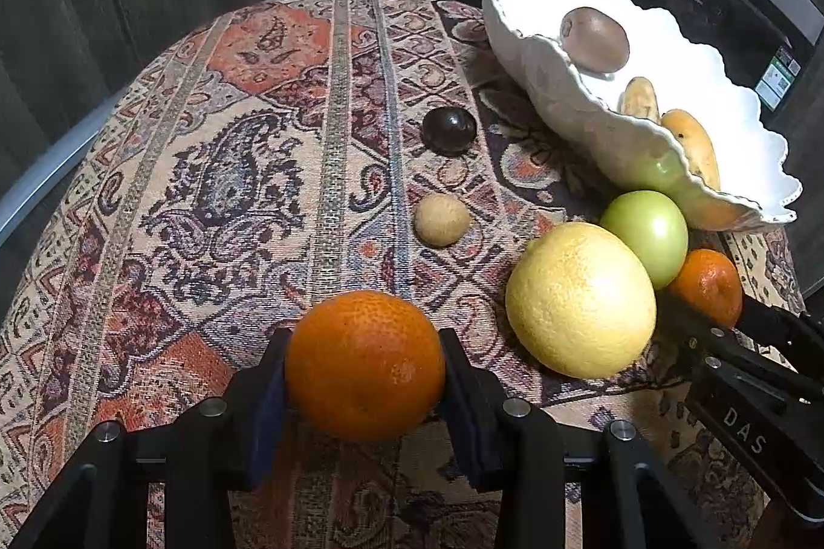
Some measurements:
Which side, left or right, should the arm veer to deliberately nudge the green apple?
right
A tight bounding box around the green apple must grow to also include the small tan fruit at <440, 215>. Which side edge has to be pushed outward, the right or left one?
left
